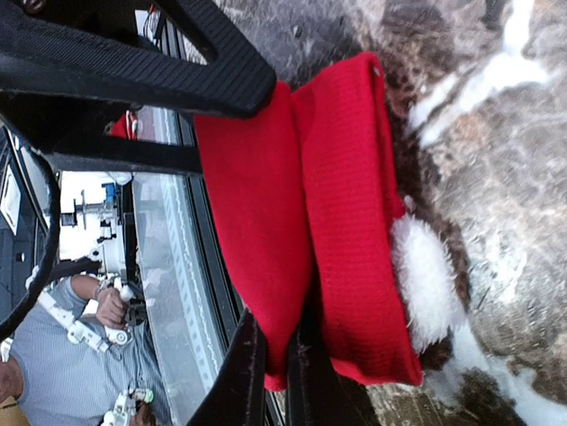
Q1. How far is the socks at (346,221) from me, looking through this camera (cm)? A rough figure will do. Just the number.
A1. 7

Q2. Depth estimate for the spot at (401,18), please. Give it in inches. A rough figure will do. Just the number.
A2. 2

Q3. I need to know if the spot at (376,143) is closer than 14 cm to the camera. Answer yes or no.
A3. yes

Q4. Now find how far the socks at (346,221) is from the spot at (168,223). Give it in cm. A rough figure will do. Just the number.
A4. 24

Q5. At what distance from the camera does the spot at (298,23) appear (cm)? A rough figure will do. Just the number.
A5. 9

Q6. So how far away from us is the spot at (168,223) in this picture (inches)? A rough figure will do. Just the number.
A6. 11

